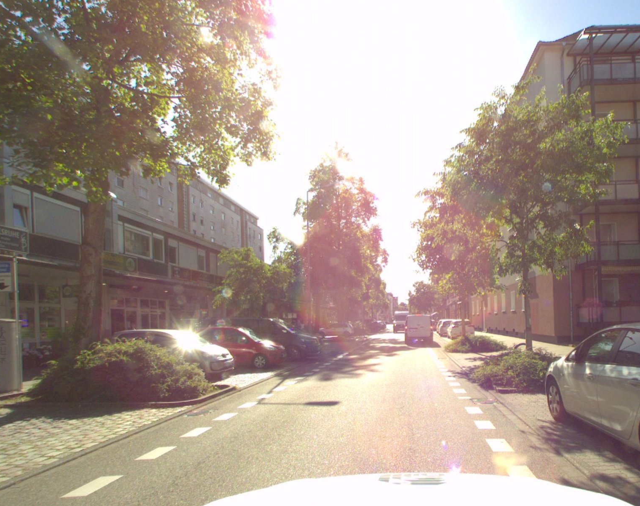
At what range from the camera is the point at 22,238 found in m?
15.0

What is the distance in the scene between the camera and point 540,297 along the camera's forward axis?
20556mm

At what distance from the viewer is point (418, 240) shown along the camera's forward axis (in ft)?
57.5

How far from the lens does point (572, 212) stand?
8.19 m

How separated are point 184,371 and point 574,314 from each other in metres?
17.6

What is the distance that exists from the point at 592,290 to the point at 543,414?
1619 centimetres

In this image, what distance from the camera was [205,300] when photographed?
1045 inches

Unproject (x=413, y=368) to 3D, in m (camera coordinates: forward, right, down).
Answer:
(12.63, 3.03, 3.67)

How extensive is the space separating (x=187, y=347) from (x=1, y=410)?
14.3ft

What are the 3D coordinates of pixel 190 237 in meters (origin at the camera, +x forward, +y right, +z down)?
(28.86, -7.89, -0.77)

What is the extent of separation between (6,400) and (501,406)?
10100 mm

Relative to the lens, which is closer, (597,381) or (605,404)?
(605,404)

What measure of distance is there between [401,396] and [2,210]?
15363mm

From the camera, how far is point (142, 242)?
983 inches

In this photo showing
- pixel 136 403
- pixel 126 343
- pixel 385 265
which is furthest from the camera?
pixel 385 265

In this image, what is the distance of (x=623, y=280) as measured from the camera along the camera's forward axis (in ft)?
58.6

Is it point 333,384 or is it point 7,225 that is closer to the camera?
point 333,384

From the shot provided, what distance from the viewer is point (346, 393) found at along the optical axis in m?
8.48

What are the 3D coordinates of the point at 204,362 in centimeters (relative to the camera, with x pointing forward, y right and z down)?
(1244, -325, 316)

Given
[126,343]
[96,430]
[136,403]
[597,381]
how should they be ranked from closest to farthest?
1. [597,381]
2. [96,430]
3. [136,403]
4. [126,343]

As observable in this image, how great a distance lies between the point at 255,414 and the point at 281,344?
29.2ft

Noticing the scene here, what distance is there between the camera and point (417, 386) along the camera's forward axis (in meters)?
8.91
